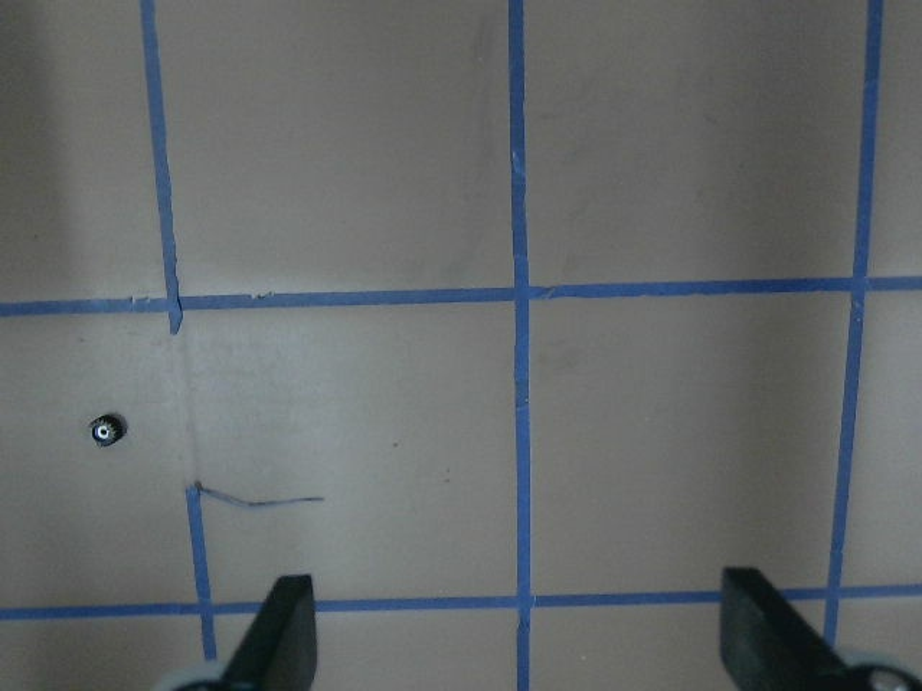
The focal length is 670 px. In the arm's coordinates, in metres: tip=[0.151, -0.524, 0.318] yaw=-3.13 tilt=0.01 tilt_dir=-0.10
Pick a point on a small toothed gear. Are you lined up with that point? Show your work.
Small toothed gear: pixel (107, 428)
Where the gripper would land: (484, 375)
Offset right in the image ≈ -0.274 m
Offset up in the image ≈ -0.033 m
Image right, in the arm's axes = (cos(yaw), sin(yaw)) = (cos(-3.13), sin(-3.13)) = (-1.000, -0.012)
Image up, in the arm's axes = (-sin(yaw), cos(yaw)) = (0.012, -1.000)
Move = offset right · image right + offset up · image up = -0.274 · (-1.000, -0.012) + (-0.033) · (0.012, -1.000) = (0.274, 0.036) m
New position = tip + move = (0.151, -0.524) + (0.274, 0.036) = (0.425, -0.488) m
Length of the move = √(0.274² + 0.036²) = 0.276 m
Lined up (within 0.02 m)? 0.276 ≥ 0.02, so no
